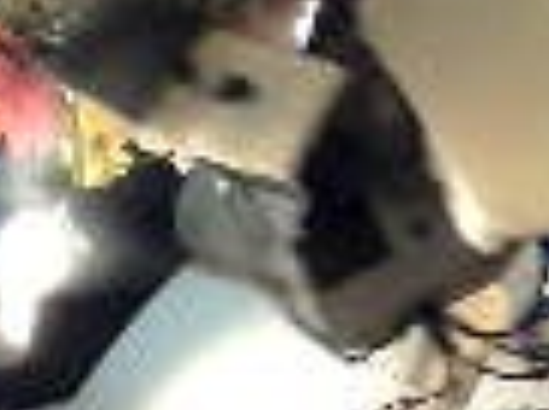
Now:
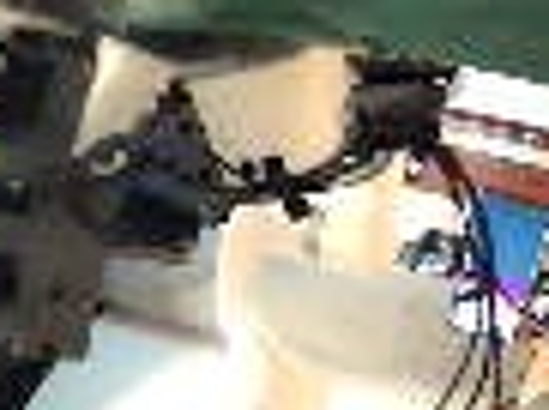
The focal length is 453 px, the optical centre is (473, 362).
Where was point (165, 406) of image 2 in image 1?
[259, 355]
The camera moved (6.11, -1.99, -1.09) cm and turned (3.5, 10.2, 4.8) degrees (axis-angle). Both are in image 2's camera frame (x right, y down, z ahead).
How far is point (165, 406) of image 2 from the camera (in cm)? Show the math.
In image 1: (259, 355)
Lens distortion: too large to triangulate
Depth: about 221.8 cm
